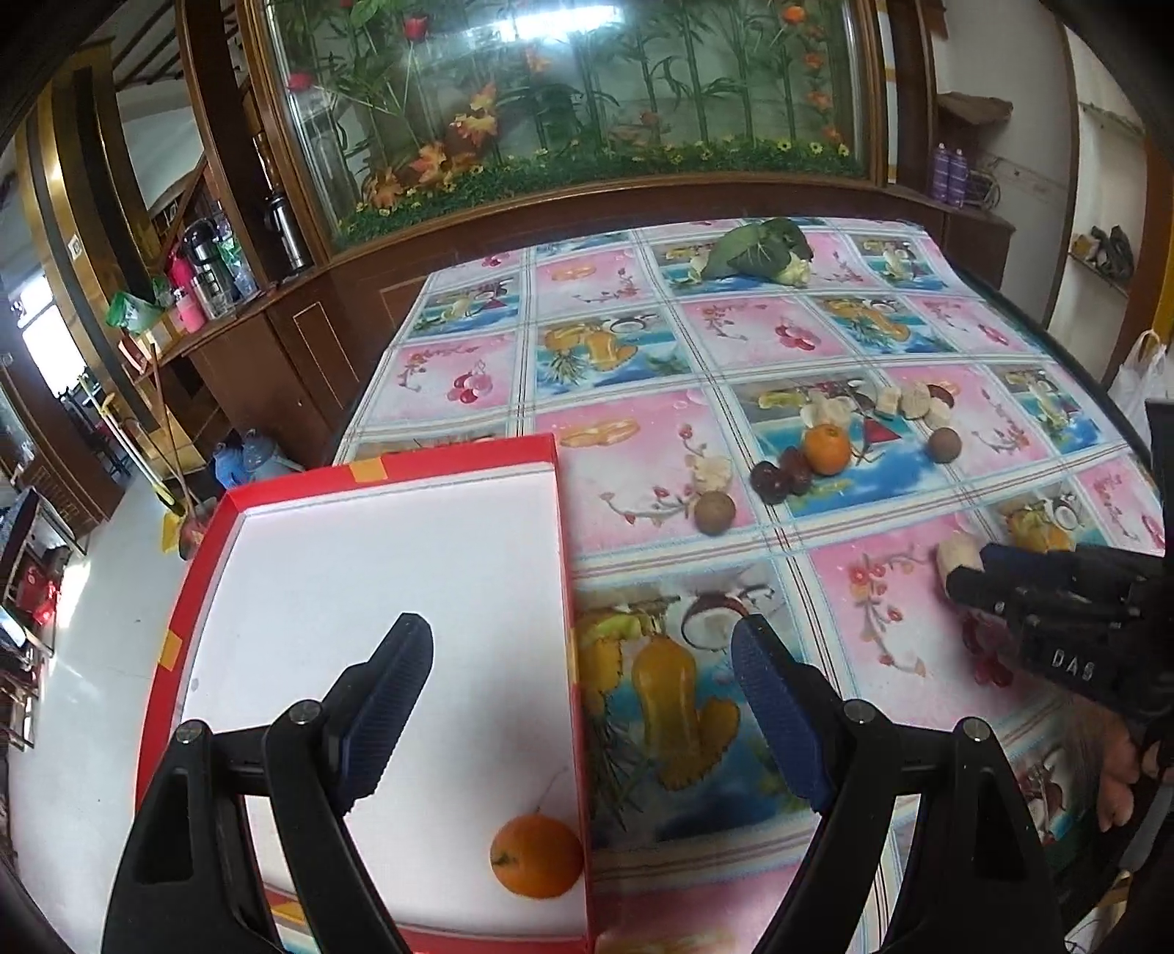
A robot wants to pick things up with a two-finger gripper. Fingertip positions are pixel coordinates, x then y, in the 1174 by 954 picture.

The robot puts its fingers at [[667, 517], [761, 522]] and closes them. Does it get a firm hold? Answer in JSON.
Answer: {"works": true}

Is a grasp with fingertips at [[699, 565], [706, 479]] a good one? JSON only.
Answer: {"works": false, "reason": "blocked"}

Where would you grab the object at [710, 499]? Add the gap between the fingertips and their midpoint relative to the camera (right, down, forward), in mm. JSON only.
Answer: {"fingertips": [[676, 516], [752, 524]], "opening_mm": 42, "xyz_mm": [71, 13, 237]}

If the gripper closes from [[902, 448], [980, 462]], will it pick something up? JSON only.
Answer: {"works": true}

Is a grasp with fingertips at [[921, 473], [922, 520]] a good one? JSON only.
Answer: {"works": false, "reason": "misses"}

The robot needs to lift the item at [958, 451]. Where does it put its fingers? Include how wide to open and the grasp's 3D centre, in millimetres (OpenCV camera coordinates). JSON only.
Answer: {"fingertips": [[911, 433], [971, 473]], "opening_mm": 54, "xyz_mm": [245, -30, 236]}

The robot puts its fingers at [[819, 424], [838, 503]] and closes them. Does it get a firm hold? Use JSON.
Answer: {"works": true}

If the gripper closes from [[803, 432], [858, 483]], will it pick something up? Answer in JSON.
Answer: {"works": true}

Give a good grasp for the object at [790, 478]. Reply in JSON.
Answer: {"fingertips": [[750, 499], [858, 459]]}

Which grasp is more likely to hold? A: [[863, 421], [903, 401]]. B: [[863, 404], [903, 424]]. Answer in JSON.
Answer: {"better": "B", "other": "blocked"}

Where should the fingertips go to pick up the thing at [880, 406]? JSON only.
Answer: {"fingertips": [[873, 387], [897, 439]]}

